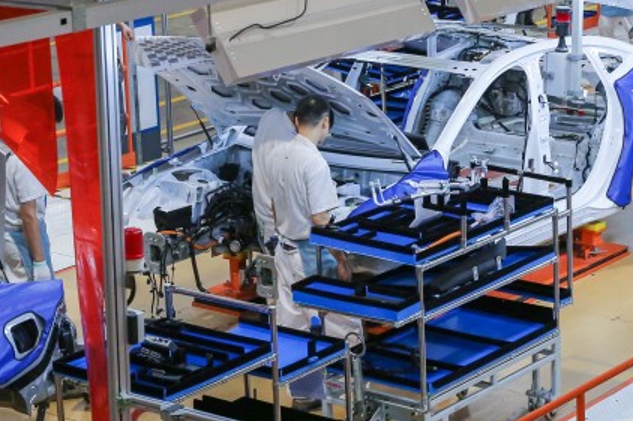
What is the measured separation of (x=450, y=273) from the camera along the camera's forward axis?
345 inches

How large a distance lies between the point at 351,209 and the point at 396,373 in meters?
2.20

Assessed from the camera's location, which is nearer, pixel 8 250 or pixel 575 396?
pixel 575 396

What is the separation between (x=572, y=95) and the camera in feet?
40.6

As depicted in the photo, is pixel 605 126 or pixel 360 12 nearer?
pixel 360 12

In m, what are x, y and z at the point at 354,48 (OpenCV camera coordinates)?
(0.13, -0.55, 5.85)

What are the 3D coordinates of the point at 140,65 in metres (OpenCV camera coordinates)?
(-1.12, -0.93, 11.18)

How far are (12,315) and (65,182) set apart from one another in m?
5.51

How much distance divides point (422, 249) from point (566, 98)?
412 centimetres

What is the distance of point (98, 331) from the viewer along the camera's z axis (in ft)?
23.8

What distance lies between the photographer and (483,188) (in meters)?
9.64

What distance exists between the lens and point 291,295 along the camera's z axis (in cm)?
944

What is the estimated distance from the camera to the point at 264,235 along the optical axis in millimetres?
9897

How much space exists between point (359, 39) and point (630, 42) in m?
7.79

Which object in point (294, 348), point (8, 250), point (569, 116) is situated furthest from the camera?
point (569, 116)

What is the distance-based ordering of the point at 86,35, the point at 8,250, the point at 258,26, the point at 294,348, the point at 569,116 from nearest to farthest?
1. the point at 258,26
2. the point at 86,35
3. the point at 294,348
4. the point at 8,250
5. the point at 569,116

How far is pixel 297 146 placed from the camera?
9.61 meters

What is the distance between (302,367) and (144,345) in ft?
2.38

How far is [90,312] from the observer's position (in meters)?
7.26

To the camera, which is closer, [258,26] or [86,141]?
[258,26]

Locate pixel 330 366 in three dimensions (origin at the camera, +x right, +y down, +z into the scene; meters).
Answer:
(0.07, 0.79, 8.88)

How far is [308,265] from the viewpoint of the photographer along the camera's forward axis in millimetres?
10257

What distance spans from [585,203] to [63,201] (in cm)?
452
